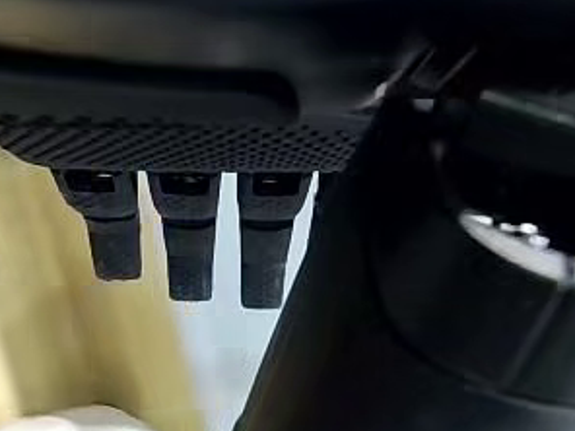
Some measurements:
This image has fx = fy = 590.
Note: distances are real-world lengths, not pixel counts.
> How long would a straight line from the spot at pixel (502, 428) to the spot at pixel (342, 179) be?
Roughly 3.3 cm in a straight line.
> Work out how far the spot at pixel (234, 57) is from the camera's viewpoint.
Roughly 6.2 cm from the viewpoint.
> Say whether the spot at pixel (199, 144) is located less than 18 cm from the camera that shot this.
Yes.
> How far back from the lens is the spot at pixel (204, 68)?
Close to 6.3 cm.
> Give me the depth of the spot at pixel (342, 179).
6.8 cm, roughly.
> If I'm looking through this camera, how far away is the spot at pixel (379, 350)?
Its depth is about 6.7 cm.
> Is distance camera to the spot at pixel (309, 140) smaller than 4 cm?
No.
